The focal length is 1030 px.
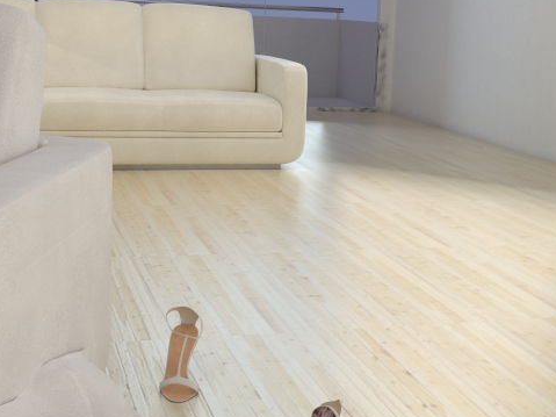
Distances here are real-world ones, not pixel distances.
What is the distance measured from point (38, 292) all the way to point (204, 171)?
3.82 metres

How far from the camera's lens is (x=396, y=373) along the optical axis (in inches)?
98.3

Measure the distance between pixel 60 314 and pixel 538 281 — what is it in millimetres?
2060

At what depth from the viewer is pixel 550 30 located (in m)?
6.26

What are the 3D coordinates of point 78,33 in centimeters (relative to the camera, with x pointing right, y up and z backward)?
(-110, 97, -573)

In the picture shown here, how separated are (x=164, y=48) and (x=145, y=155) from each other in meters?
0.80

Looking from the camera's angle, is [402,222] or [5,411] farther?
[402,222]

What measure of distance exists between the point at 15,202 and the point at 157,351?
45.9 inches

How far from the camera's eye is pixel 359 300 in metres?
3.11

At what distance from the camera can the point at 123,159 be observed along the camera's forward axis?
17.5ft

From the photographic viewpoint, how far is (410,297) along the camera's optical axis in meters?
3.16

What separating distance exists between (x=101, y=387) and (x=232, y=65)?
432 centimetres

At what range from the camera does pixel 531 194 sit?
5.07 metres

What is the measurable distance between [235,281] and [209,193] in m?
1.55

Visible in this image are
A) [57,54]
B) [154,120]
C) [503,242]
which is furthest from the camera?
[57,54]

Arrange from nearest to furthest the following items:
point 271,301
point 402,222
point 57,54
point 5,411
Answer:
point 5,411, point 271,301, point 402,222, point 57,54

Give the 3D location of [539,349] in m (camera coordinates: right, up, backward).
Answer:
(0.69, -0.37, -2.71)

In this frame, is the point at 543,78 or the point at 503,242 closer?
the point at 503,242

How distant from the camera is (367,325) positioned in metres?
2.87

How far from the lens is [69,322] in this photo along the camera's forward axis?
5.89 feet

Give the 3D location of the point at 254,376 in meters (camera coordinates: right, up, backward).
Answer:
(-0.05, -0.40, -2.45)

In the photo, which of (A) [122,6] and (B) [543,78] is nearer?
(A) [122,6]

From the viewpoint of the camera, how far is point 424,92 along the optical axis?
8.22m
